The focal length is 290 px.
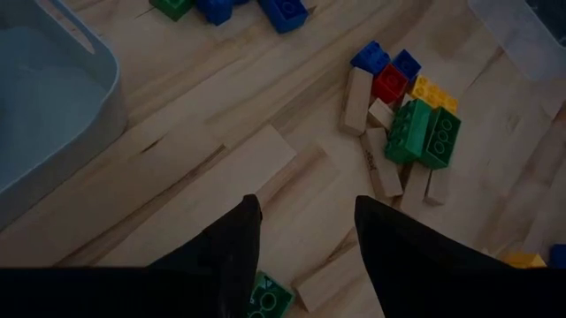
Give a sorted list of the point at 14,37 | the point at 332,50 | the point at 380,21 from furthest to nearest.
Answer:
the point at 380,21 → the point at 332,50 → the point at 14,37

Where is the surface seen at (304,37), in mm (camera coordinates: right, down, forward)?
(23, -143, 328)

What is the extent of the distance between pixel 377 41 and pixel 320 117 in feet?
0.463

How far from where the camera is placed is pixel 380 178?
0.298 m

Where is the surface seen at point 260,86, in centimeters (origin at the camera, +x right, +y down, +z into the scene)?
(-2.5, -7.8, 29.5)

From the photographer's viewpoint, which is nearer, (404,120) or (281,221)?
(281,221)

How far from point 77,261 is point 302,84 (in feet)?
0.840

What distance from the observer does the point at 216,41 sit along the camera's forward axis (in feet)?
0.956

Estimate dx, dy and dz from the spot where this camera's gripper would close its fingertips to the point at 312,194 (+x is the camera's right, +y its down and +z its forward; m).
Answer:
(0.017, 0.014, 0.176)

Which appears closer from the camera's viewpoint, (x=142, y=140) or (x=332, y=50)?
(x=142, y=140)

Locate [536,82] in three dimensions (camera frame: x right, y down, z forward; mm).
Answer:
(401, -126, 452)

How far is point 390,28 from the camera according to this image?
0.376 m

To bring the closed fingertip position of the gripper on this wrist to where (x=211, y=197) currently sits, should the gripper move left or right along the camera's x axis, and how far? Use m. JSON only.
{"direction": "left", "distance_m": 0.075}

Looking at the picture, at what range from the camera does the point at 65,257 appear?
0.691 feet

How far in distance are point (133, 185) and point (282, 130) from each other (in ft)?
0.473

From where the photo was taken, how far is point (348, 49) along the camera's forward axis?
0.345 metres

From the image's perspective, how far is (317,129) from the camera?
0.305 meters

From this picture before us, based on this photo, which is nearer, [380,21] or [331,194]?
[331,194]

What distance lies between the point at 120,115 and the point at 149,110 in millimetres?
41

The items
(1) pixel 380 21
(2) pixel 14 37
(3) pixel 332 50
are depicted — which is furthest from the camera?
(1) pixel 380 21

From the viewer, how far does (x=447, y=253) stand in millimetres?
64

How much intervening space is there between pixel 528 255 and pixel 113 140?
44.9 centimetres

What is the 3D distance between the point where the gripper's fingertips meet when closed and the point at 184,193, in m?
0.169

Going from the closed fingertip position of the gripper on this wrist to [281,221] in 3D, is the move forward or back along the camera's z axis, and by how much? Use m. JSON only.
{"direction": "forward", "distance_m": 0.160}

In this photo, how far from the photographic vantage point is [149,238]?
0.759ft

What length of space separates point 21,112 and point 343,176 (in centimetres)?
28.4

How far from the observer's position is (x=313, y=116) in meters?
0.307
